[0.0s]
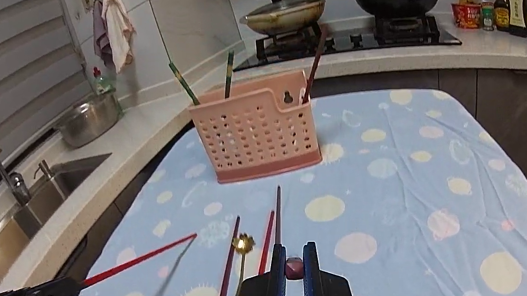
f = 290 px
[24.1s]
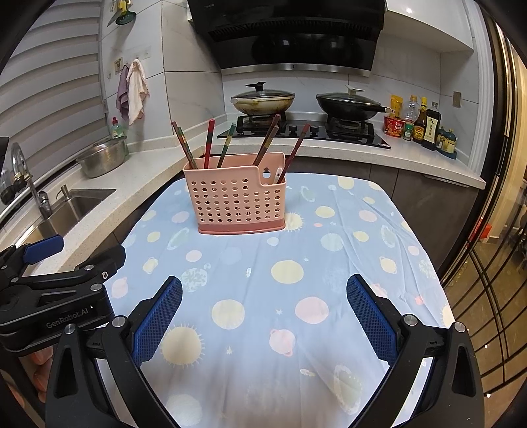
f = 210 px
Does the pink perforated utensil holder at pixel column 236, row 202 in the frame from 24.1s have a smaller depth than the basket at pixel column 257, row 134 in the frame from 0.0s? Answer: Yes
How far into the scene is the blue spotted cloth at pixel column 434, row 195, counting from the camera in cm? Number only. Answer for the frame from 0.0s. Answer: 35.4
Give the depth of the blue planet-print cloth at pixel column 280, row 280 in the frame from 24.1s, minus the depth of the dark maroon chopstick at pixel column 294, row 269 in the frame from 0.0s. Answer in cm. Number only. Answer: 19.7
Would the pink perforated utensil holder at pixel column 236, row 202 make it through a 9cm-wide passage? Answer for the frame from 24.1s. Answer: No
